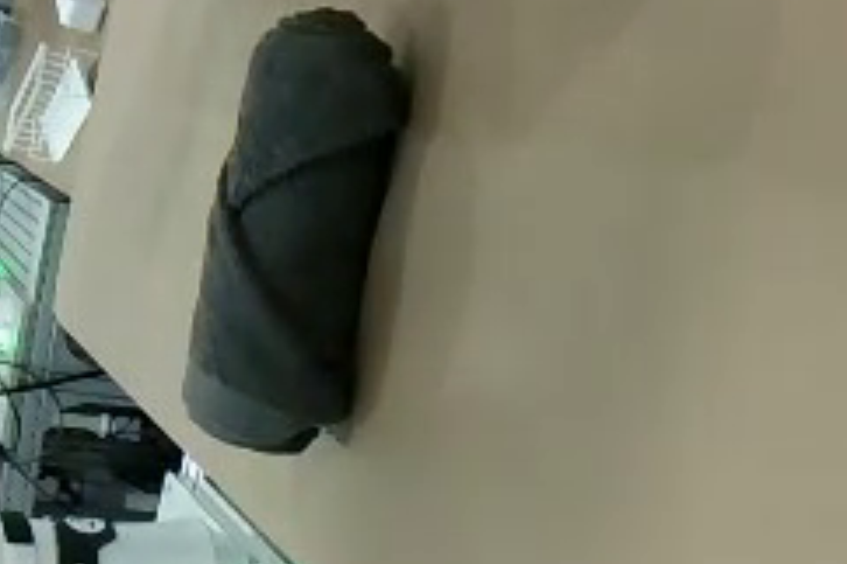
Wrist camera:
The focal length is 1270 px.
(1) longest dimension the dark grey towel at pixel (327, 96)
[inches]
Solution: About 8.3 inches
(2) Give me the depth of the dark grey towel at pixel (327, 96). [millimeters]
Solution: About 572 millimeters
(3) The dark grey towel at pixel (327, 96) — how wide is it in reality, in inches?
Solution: About 3.0 inches
